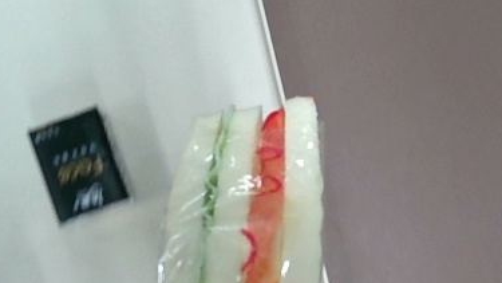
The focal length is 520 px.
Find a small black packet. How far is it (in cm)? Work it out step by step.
Pixel: (79, 166)
Endpoints: (62, 120), (95, 209)
Apparent size = √((95 - 62)² + (209 - 120)²) = 95 px
True size ≈ 6.8 cm
Distance from the camera = focal length · true size / apparent size = 520 · 6.8 / 95 = 37.2 cm
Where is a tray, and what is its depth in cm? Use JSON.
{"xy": [123, 11], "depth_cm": 39.3}
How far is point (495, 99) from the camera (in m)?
0.39
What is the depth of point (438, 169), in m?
0.39
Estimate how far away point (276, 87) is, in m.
0.39
